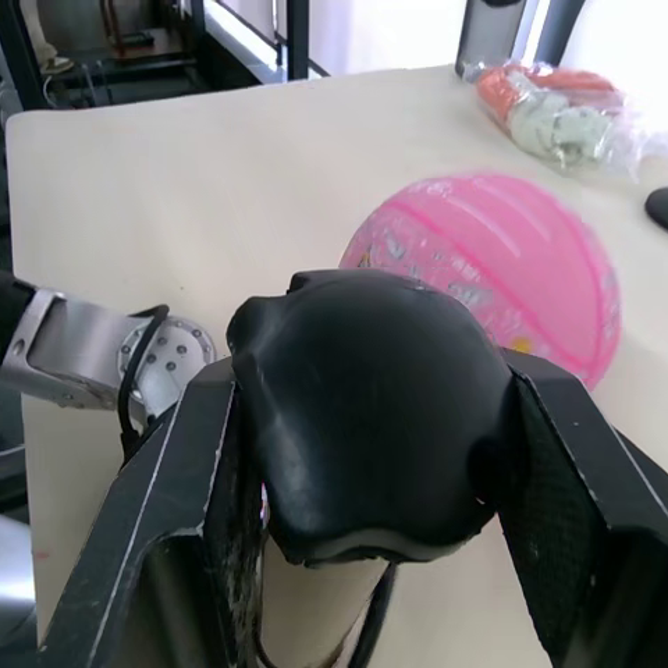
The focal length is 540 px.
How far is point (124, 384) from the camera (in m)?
0.29
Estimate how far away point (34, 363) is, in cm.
29.4
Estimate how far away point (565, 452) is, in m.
0.06
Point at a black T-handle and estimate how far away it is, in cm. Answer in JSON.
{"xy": [365, 418], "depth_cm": 6.9}
